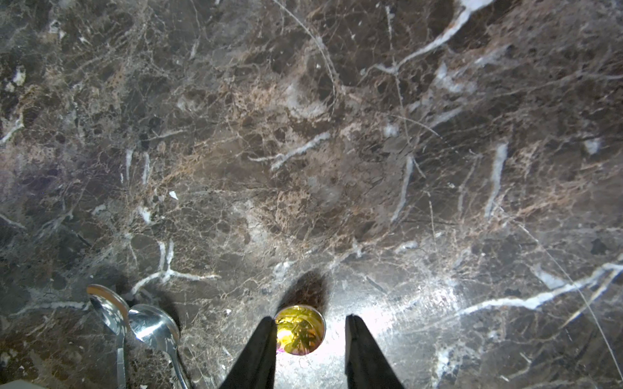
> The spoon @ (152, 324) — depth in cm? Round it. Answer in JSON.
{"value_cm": 18}
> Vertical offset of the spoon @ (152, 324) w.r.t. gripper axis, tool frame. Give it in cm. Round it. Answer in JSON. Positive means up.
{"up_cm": -8}
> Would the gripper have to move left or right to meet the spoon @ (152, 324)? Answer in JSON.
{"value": "left"}
